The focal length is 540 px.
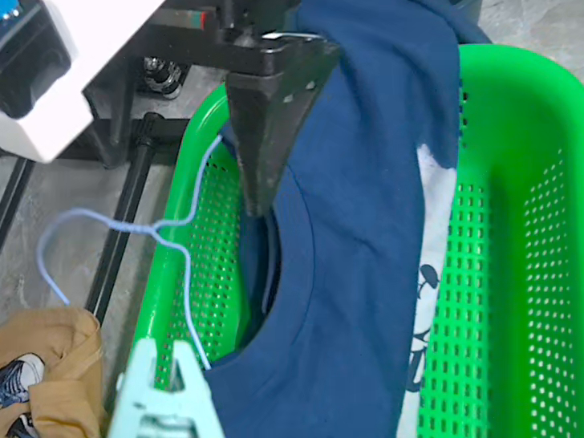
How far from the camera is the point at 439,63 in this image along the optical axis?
15.17 inches

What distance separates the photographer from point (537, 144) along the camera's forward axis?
398 mm

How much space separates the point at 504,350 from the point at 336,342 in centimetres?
12.2

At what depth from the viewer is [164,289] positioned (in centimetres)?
38.2

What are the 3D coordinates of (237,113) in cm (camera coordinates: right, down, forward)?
(-2.5, -4.1, 22.3)

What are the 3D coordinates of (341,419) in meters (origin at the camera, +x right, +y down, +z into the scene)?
(0.023, 0.109, 0.340)

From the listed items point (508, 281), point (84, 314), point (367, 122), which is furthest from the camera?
point (84, 314)

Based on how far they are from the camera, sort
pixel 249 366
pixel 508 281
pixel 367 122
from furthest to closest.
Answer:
pixel 508 281
pixel 367 122
pixel 249 366

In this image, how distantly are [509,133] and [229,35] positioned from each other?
27.0 centimetres

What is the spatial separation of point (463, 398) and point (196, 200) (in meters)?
0.22

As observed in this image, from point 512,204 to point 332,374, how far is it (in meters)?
0.18

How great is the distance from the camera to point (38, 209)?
22.09 inches

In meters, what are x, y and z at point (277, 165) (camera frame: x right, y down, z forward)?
(-0.009, -0.023, 0.249)

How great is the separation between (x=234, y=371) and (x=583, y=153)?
0.767 feet

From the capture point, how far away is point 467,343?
0.42 meters

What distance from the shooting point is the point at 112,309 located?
19.43 inches

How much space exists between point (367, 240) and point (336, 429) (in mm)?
109

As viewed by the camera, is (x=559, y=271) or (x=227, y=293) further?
(x=227, y=293)

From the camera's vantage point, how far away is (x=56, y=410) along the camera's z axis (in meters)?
0.42

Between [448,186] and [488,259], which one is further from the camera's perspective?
[488,259]

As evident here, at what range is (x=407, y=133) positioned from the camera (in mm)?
381

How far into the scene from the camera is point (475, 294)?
16.84 inches

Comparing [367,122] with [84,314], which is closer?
[367,122]
